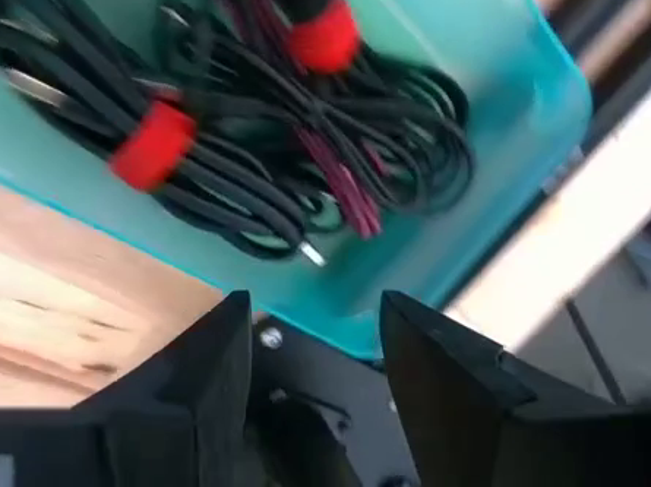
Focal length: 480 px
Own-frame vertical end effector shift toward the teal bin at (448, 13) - Up
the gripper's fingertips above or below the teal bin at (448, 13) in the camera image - Below
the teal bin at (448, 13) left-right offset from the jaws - 6.3 centimetres right
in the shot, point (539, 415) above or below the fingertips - Below
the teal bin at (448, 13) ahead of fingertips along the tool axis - 12.9 centimetres
